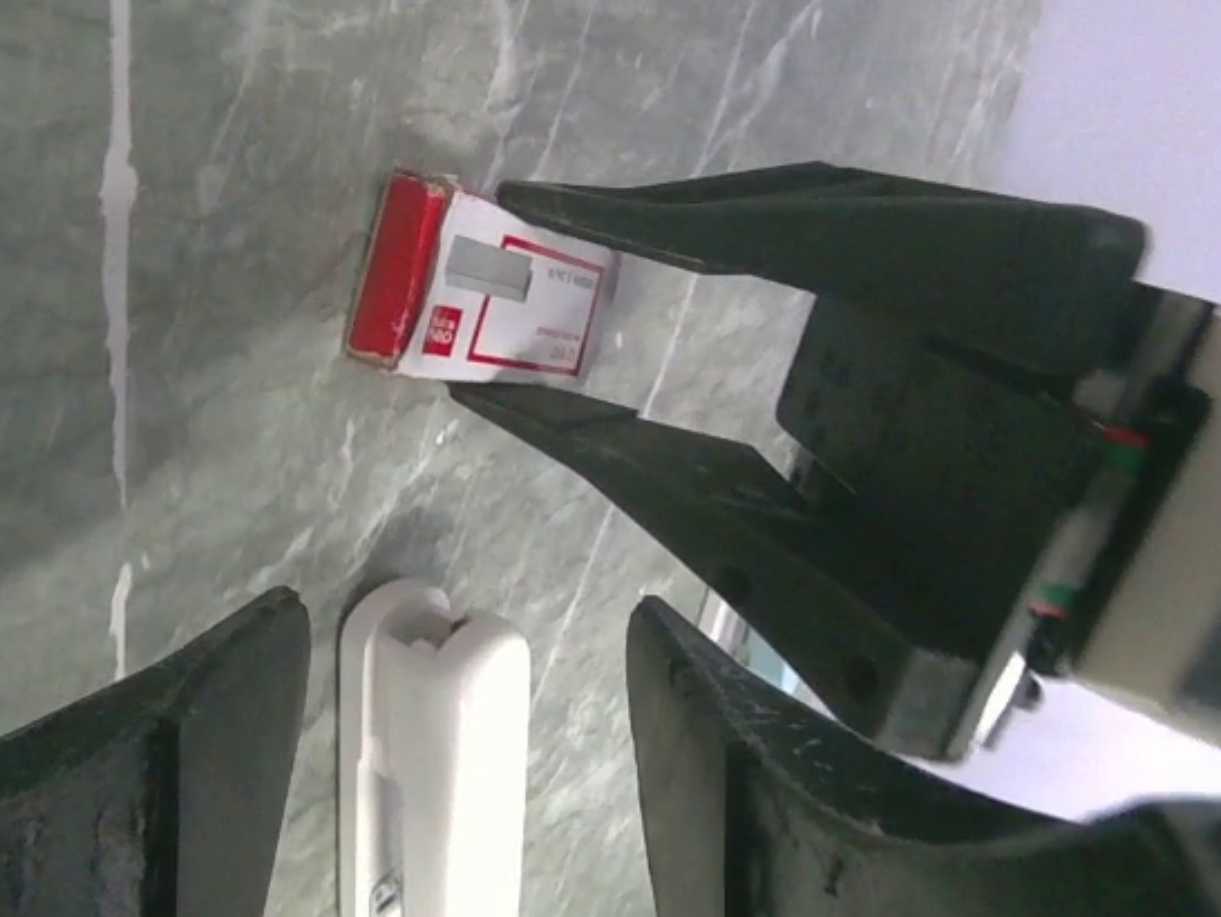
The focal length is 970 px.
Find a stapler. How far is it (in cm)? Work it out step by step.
Position in the image: (434, 812)
Endpoints: (338, 790), (524, 790)
Size in the image = 524 - 338 = 186 px
Real size ≈ 4.6 cm
Distance = focal length × real size / size in the image = 970 × 4.6 / 186 = 24.0 cm
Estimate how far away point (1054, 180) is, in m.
0.633
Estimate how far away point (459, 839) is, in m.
0.219
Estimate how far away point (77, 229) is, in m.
0.144
